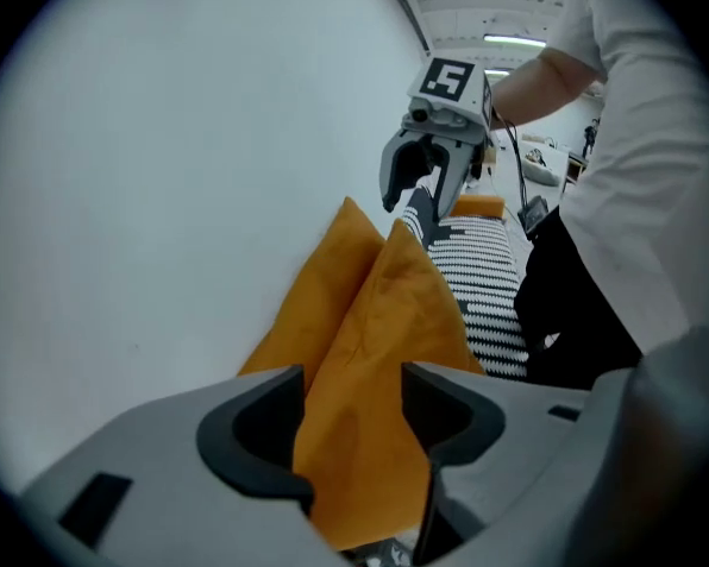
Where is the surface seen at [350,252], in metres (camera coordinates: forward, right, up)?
(0.338, -0.008, 0.059)

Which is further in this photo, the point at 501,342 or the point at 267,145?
the point at 501,342

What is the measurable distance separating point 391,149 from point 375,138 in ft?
1.785

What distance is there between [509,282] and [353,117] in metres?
0.988

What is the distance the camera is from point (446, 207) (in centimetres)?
17.5

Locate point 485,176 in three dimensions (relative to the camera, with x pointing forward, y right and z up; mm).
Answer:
(2546, 2384, 1933)

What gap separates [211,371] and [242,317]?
97 millimetres

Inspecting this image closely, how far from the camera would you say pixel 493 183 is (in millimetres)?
2349

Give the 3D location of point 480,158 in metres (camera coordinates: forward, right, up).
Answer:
(0.168, 0.155, 0.153)

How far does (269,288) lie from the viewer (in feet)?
0.998

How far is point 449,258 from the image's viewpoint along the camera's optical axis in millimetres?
960

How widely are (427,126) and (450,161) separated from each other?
2.26 inches

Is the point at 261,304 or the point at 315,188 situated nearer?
the point at 261,304

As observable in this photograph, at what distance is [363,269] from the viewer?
341 mm

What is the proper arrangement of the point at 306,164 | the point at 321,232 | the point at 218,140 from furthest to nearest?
1. the point at 321,232
2. the point at 306,164
3. the point at 218,140

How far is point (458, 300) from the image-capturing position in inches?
29.86

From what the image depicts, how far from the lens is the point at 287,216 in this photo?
12.40 inches

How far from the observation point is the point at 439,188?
0.573ft

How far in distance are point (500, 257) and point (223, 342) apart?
1257 mm

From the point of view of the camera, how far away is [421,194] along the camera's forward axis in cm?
115.8

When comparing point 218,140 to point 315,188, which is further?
point 315,188

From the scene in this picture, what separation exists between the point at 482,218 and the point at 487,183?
6.705 feet

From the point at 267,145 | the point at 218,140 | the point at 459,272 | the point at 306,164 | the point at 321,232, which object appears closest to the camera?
the point at 218,140
